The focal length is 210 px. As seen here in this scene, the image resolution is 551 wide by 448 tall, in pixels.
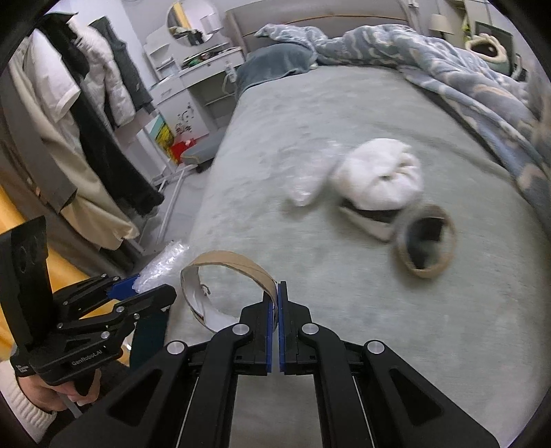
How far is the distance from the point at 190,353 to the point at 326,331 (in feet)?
0.178

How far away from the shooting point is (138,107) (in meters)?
0.773

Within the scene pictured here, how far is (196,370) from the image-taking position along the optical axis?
6.3cm

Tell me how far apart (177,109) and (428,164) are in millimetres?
1715

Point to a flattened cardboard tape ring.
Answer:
[220, 272]

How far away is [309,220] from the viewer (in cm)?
19.5

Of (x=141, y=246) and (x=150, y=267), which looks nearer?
(x=150, y=267)

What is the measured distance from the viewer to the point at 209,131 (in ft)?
5.089

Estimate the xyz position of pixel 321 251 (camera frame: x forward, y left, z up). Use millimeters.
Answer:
(171, -38, -16)

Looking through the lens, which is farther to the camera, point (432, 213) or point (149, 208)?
point (149, 208)

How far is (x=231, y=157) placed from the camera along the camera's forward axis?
34.4cm

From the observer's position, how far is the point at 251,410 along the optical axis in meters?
0.104

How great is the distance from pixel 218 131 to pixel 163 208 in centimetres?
80.5

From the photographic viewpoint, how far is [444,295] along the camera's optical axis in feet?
0.368

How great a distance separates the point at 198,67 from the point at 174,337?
166.0cm

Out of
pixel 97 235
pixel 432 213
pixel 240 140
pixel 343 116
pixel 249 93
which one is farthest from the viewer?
pixel 249 93

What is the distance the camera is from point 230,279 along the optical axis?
0.592 ft

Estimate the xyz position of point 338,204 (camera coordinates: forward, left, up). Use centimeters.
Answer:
(19.7, -6.1, 2.6)

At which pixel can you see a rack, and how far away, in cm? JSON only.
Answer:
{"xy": [174, 202], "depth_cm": 115.4}
